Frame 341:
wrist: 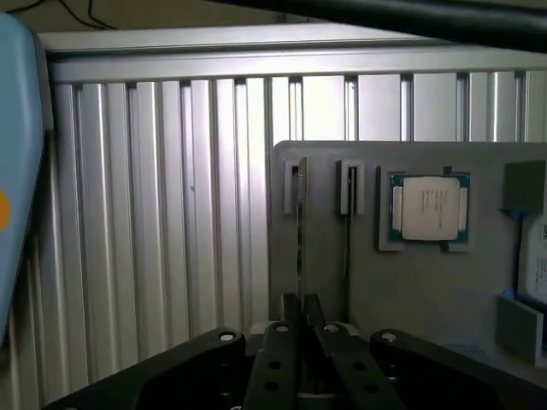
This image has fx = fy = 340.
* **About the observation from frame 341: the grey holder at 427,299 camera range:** 0.24 meters
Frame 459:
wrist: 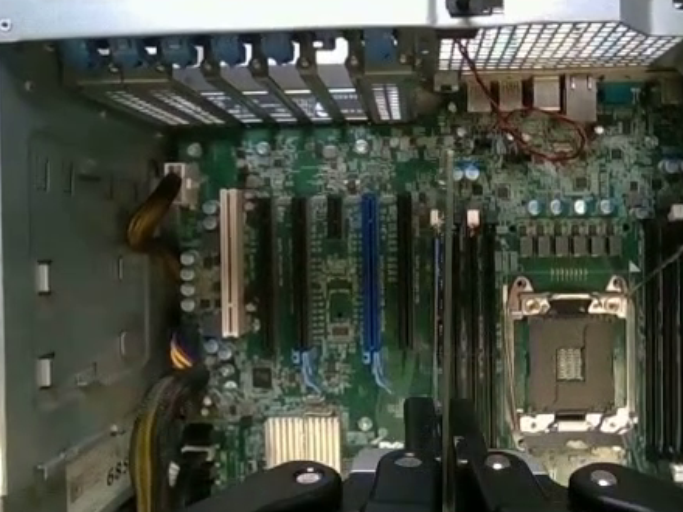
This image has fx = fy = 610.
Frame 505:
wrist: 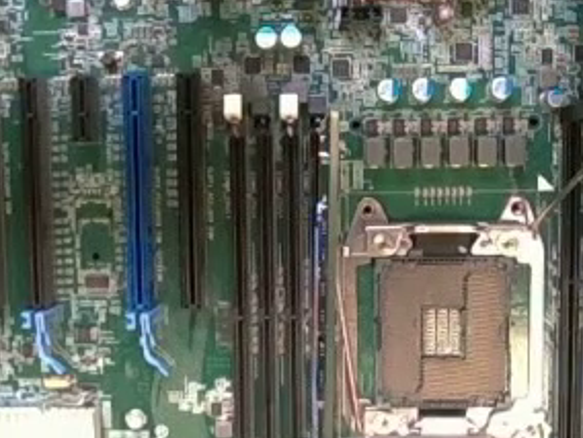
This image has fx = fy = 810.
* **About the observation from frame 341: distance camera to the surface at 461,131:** 0.24 meters
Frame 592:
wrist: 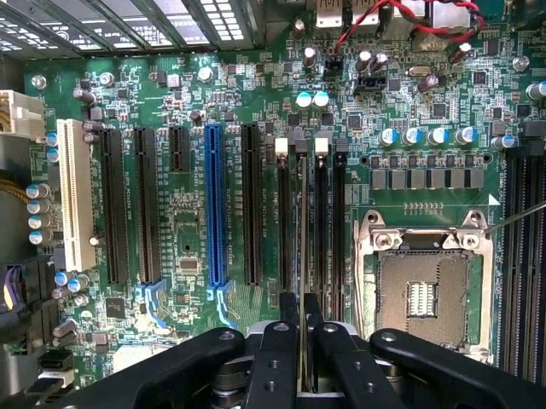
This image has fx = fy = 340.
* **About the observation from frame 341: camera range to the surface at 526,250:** 0.22 meters
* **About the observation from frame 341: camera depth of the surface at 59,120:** 0.25 meters
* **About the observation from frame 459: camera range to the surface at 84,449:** 0.29 meters
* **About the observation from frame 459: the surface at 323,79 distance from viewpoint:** 0.27 meters
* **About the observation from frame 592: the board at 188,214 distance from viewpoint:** 0.20 meters
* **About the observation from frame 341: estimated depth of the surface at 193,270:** 0.25 meters
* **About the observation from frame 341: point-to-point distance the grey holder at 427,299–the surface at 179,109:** 0.23 meters
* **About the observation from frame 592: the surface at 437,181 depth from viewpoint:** 0.18 meters
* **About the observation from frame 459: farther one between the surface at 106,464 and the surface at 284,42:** The surface at 106,464
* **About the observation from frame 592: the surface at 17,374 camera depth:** 0.20 meters
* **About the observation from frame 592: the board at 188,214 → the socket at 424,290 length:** 0.14 meters
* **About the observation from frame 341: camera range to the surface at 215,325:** 0.25 meters
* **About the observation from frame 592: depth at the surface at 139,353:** 0.20 meters
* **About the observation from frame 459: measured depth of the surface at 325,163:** 0.37 meters
